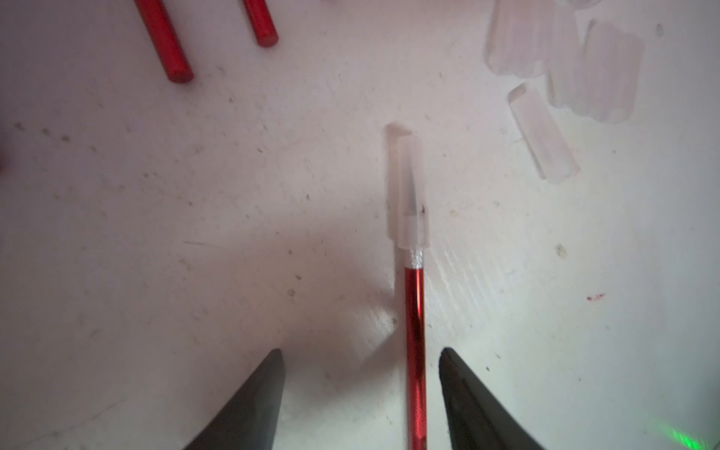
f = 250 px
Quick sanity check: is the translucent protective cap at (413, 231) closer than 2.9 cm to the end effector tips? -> No.
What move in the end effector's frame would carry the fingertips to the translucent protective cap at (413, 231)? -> 2.2 cm to the right, 3.6 cm up, 3.1 cm forward.
